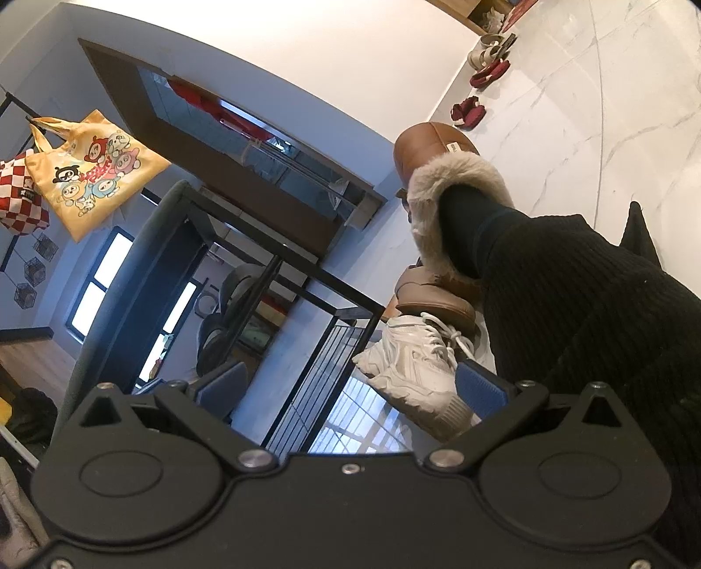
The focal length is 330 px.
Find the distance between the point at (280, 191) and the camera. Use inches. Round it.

110 in

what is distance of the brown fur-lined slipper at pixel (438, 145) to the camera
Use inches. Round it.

14 in

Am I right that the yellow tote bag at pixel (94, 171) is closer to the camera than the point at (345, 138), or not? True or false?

true

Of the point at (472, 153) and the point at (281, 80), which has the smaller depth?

the point at (472, 153)

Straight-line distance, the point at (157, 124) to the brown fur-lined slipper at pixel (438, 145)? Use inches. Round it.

130 in

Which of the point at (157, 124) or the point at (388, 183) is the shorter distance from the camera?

the point at (388, 183)

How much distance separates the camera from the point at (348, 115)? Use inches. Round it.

42 in

